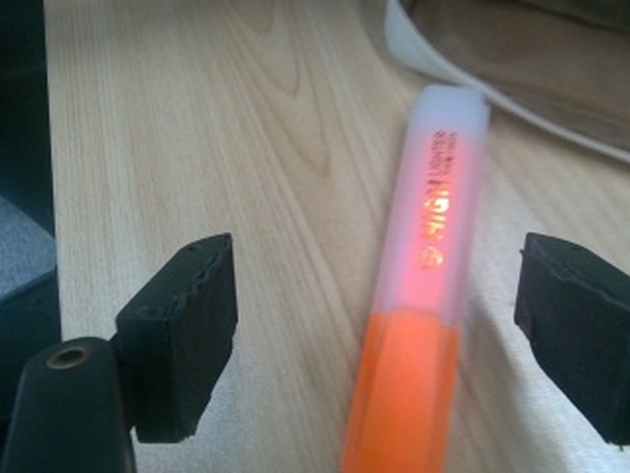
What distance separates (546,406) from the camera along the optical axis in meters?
0.108

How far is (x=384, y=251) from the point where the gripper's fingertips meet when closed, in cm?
1.4

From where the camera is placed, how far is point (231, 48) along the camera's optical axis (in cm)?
18.5

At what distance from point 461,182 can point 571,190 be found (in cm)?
3.8

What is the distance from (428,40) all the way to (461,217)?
0.075m

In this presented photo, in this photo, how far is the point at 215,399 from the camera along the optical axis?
12.4cm

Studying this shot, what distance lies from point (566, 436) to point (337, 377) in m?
0.060

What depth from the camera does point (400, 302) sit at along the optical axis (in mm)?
112

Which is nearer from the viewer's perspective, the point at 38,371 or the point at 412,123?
the point at 38,371

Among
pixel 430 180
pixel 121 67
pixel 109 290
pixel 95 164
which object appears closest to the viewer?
pixel 430 180

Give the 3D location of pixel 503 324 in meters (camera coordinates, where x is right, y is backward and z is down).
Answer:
(0.053, -0.118, 0.025)

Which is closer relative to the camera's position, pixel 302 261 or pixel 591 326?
pixel 591 326

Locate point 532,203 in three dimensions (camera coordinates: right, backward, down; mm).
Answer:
(69, -131, -10)

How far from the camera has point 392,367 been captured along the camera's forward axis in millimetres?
105

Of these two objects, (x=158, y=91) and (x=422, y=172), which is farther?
(x=158, y=91)

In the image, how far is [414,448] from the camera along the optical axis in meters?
0.097

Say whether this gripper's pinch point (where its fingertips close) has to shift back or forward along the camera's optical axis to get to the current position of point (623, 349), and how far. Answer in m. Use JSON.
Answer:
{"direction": "back", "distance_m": 0.048}

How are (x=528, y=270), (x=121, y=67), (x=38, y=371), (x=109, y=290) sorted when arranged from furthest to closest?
(x=121, y=67) → (x=109, y=290) → (x=528, y=270) → (x=38, y=371)

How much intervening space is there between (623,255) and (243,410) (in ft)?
0.389

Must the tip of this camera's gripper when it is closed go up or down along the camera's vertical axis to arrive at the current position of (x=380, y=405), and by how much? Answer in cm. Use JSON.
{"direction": "down", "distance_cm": 3.4}

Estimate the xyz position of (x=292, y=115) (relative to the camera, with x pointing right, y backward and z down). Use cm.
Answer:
(-0.8, -16.3, -4.6)

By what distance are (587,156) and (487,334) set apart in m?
0.069

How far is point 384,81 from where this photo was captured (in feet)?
0.531

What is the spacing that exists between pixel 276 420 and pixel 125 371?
2.45 inches

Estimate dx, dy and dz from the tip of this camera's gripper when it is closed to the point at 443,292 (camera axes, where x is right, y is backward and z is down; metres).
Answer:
(0.019, -0.001, 0.009)

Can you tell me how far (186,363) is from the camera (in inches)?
2.81

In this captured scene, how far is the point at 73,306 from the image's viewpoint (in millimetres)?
146
